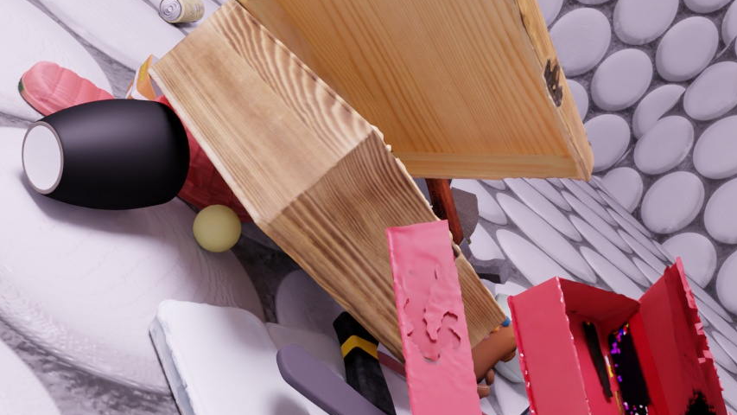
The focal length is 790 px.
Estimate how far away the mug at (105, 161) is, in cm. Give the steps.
Edge pixels: (21, 155), (190, 157)
True size ≈ 12.8 cm
Apparent size = √((190 − 21)² + (157 − 155)²) = 169 px
Depth = focal length × true size / apparent size = 790 × 12.8 / 169 = 59.8 cm
